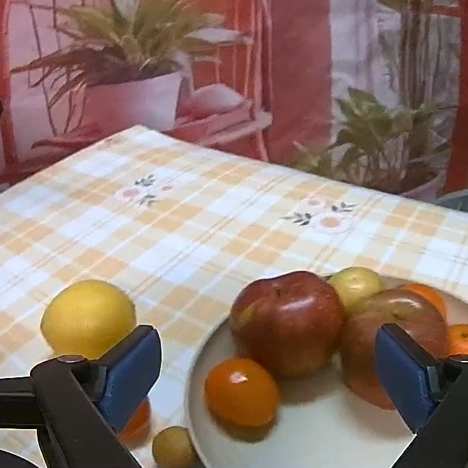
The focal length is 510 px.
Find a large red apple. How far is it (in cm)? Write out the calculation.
Location: (288, 325)
Edges: (242, 290), (334, 351)
Apparent size = sqrt((334 - 242)**2 + (351 - 290)**2) = 110 px
Physical size ~ 6.3 cm
Distance from the camera = focal length * physical size / apparent size = 510 * 6.3 / 110 = 29.2 cm
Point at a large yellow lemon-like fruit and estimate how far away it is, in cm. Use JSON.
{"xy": [89, 318], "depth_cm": 29.5}
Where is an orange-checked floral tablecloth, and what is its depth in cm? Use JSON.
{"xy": [224, 215], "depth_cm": 48.3}
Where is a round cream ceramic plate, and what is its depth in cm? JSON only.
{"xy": [326, 427], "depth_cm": 26.8}
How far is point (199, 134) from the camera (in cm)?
78.7
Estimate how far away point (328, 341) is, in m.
0.27
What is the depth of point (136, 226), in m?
0.47
